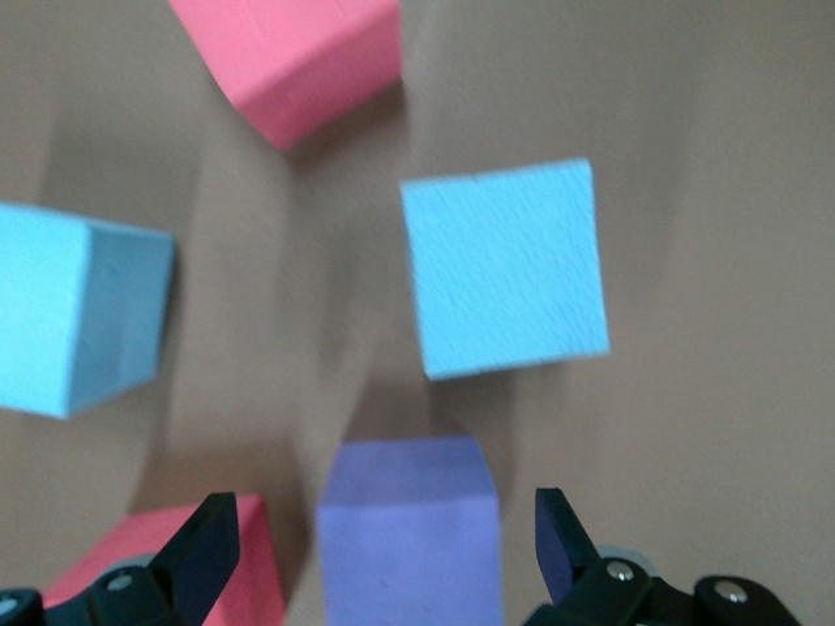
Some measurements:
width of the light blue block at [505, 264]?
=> 5.8 centimeters
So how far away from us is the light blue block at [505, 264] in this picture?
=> 15.5 centimeters
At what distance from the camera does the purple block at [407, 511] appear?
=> 15.8 centimeters
